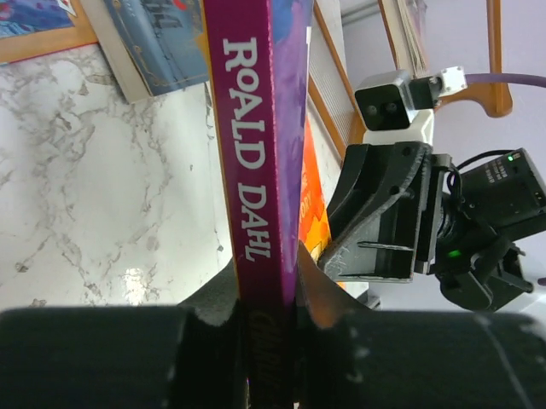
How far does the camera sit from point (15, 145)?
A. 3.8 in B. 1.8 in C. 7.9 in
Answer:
C
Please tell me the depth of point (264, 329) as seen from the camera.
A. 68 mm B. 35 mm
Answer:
A
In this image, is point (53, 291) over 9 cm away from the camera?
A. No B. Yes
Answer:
B
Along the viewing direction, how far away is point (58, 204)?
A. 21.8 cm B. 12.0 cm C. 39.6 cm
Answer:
A
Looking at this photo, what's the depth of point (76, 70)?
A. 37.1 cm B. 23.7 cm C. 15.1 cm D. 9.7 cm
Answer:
B
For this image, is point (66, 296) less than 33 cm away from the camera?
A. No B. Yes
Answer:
B
